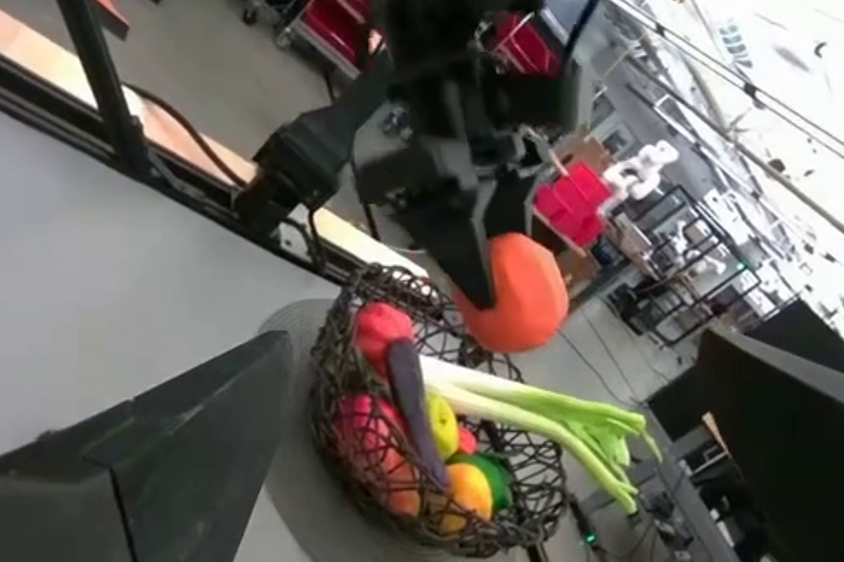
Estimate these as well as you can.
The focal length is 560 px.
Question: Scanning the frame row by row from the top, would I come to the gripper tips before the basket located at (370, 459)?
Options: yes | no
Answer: yes

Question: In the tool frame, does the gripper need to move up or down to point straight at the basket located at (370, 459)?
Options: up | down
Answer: down

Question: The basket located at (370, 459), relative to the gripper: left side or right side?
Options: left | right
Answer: left

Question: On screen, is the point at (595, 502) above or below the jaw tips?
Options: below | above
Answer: below

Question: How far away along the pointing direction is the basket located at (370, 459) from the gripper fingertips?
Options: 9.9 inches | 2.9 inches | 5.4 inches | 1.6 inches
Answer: 9.9 inches

